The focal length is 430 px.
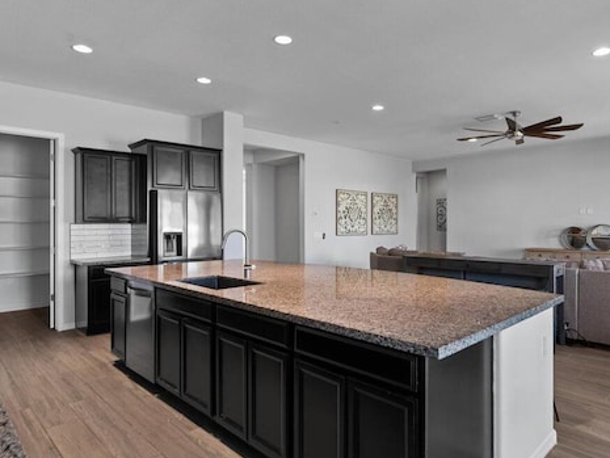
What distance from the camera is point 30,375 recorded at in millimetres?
3822

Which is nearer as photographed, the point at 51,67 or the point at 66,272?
the point at 51,67

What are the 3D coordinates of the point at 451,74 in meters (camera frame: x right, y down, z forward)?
(1.48, -1.56, 4.15)

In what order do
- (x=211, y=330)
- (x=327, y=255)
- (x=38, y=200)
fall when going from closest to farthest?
(x=211, y=330), (x=38, y=200), (x=327, y=255)

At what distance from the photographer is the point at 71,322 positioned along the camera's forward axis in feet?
17.7

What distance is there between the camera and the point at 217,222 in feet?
19.2

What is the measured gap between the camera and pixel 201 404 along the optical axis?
9.09ft

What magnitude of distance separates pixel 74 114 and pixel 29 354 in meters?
2.69

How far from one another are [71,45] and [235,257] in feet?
10.3

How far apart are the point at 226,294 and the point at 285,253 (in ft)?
22.0

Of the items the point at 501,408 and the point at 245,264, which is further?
the point at 245,264

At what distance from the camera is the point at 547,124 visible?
477 cm

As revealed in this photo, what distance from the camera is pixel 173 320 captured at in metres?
3.01

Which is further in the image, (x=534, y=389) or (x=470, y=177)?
(x=470, y=177)

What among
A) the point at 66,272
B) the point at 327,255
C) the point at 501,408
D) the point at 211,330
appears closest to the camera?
the point at 501,408

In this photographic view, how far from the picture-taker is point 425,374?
1506 millimetres

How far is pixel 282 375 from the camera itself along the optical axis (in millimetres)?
2111

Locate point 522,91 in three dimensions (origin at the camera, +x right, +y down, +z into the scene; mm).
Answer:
(2462, -1557, 4601)

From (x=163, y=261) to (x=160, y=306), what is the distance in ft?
7.47

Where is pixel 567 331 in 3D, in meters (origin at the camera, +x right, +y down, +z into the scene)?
(2.70, 1.05, 4.24)

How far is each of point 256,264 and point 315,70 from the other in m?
1.98

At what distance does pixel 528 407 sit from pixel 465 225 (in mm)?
7581

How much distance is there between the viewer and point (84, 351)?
4.49m
